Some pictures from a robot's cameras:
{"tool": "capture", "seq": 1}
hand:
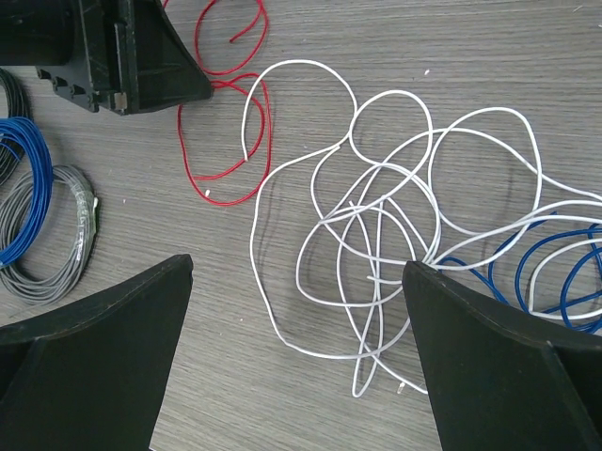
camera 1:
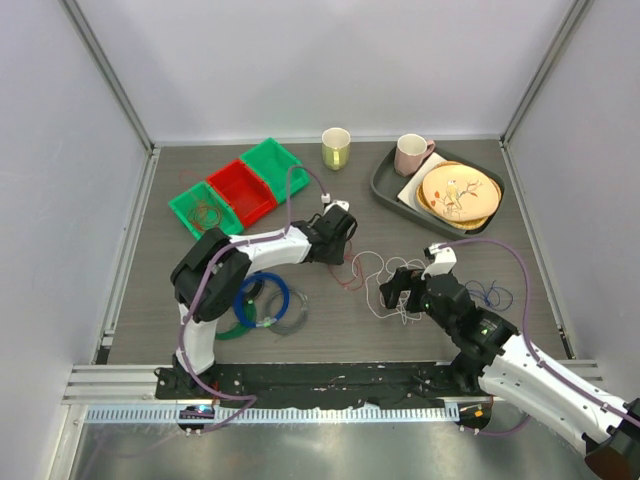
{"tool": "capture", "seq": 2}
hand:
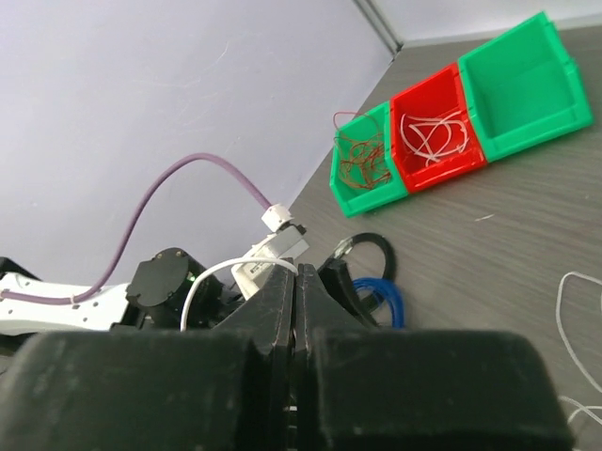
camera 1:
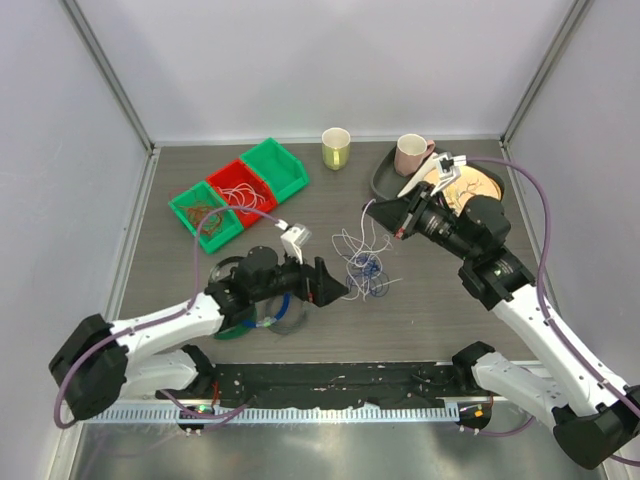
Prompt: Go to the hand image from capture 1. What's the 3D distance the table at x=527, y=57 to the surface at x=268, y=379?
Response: 25.3 cm

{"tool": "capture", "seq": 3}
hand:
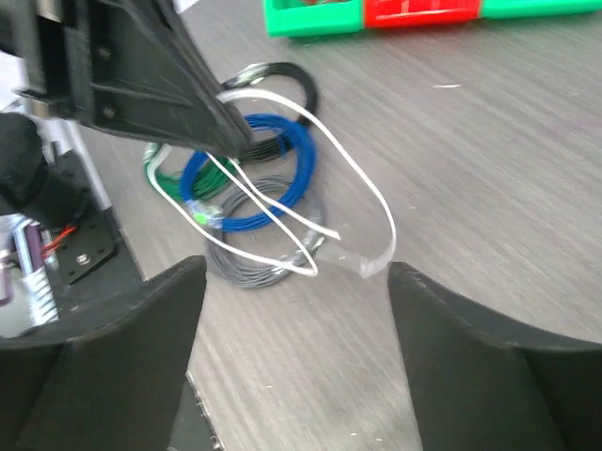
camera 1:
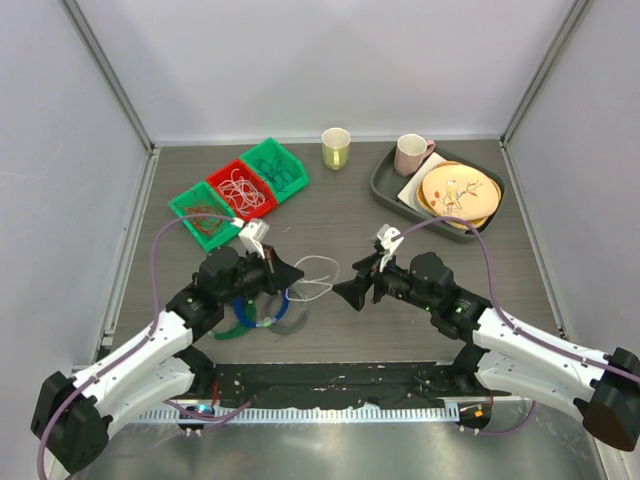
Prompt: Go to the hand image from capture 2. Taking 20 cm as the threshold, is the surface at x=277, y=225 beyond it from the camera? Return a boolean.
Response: true

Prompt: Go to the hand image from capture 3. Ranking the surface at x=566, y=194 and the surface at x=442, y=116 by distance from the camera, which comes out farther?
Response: the surface at x=442, y=116

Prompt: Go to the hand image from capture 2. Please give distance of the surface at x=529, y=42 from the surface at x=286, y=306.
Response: 60.8 cm

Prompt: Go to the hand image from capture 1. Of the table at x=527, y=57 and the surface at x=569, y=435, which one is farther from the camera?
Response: the table at x=527, y=57

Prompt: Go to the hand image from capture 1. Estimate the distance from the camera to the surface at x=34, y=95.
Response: 36.1 cm

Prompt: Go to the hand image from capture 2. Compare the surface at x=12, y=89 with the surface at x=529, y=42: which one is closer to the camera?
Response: the surface at x=529, y=42

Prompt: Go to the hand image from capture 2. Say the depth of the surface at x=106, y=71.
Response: 65.2 cm

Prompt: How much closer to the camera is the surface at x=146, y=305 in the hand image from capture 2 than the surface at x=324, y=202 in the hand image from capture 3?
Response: 6.5 cm

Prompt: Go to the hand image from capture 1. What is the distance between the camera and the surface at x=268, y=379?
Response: 23.9 cm

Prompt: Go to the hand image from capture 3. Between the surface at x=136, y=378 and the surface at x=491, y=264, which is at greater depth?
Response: the surface at x=491, y=264

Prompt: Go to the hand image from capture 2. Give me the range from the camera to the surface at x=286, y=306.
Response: 9.3 cm

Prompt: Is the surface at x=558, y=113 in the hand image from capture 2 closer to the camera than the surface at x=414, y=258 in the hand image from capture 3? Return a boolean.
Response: false

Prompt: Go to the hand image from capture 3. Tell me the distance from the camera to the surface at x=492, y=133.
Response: 34.2 cm

